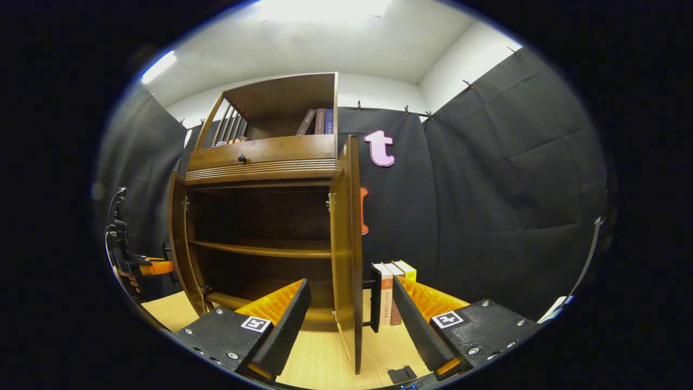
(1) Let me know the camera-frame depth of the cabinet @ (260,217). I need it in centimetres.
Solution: 83 cm
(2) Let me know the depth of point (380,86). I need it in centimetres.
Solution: 203 cm
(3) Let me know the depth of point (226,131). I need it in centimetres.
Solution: 70 cm
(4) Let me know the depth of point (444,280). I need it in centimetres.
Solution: 93 cm
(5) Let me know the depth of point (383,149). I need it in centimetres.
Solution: 114 cm
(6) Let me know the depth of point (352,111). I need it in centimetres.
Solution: 120 cm
